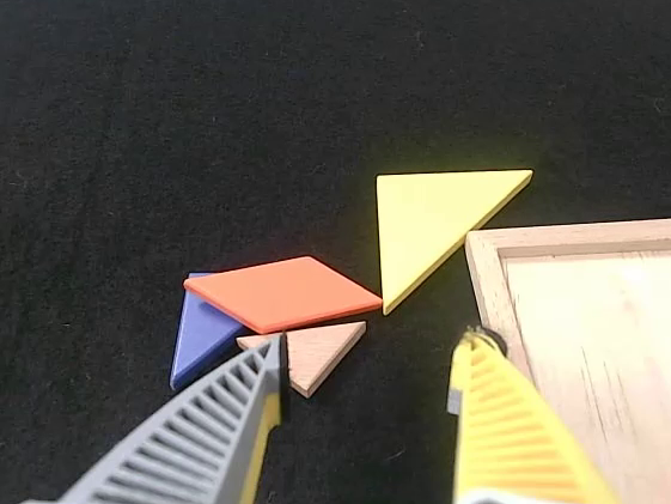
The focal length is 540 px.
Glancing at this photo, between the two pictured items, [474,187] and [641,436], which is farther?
[474,187]

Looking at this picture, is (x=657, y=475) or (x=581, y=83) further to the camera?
(x=581, y=83)

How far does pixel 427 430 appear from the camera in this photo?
18.4 cm

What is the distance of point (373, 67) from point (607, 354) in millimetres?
190

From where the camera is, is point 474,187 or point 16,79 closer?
point 474,187

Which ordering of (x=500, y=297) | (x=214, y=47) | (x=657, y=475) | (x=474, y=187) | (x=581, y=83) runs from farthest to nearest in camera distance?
(x=214, y=47) > (x=581, y=83) > (x=474, y=187) > (x=500, y=297) > (x=657, y=475)

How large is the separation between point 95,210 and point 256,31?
0.153 metres

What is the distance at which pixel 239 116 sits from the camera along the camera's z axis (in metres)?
0.285

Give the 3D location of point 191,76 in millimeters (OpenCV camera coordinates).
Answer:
(-82, -100, 308)

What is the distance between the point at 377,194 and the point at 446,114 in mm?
61

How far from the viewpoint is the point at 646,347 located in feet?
0.637

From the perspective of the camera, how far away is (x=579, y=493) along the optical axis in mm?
86

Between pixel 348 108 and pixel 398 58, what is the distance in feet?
0.164

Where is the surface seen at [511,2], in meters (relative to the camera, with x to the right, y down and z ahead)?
(0.104, -0.148, 0.331)

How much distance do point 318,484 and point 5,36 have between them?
1.105 ft

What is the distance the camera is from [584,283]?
20.9 centimetres

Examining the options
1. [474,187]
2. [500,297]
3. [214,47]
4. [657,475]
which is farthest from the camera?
[214,47]

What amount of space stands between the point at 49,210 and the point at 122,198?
0.034 meters

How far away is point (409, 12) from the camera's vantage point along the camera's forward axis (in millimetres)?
334

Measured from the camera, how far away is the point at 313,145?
0.882 feet

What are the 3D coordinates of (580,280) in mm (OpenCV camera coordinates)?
(92, 11, 209)

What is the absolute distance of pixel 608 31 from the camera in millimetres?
300

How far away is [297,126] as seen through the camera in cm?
27.8
